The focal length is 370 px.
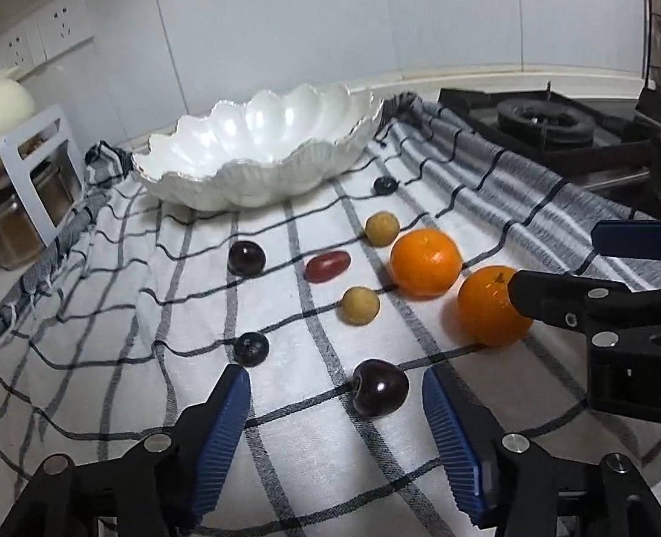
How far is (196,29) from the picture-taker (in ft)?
1.400

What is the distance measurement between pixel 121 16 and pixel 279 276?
46.5 centimetres

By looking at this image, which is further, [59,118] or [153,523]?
[59,118]

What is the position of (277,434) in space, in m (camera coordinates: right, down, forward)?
(-0.027, 0.084, 0.175)

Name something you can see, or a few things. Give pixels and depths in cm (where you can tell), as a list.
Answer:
- checked cloth [316, 476]: 15.4 cm
- white scalloped bowl [244, 182]: 29.5 cm
- dark cherry [380, 389]: 16.7 cm
- gas stove [546, 121]
- red oblong fruit [326, 266]: 25.7 cm

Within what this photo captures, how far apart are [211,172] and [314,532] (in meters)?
0.408

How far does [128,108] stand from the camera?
0.469 m

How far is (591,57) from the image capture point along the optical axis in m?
0.555

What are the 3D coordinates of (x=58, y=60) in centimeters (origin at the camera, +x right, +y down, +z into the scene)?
(-41.0, -31.5, 38.2)

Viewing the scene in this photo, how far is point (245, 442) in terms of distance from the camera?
172 mm

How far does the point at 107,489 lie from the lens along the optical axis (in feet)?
0.198

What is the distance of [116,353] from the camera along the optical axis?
0.771ft

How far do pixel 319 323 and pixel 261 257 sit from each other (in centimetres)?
7.7

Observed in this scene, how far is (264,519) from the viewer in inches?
5.47

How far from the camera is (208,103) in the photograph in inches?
19.74

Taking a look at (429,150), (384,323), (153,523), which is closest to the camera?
(153,523)

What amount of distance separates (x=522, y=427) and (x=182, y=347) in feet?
0.683

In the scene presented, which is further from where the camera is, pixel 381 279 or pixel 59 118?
pixel 59 118
